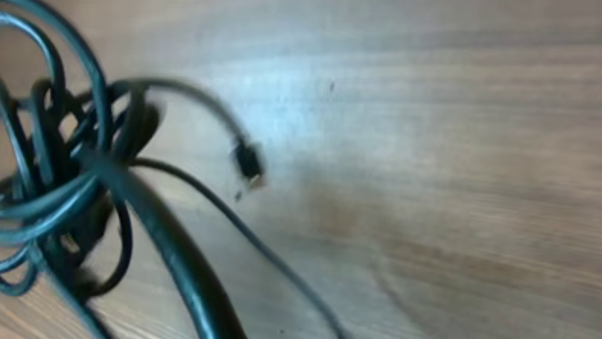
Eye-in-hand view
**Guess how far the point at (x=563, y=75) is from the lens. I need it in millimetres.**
330 mm.

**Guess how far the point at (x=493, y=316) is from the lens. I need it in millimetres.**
327 mm.

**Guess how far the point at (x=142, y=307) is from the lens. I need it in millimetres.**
494 mm.

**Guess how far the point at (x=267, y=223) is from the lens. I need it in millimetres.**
431 mm.

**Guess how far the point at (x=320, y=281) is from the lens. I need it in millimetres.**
395 mm.

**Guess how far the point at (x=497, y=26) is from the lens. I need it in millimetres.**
357 mm.

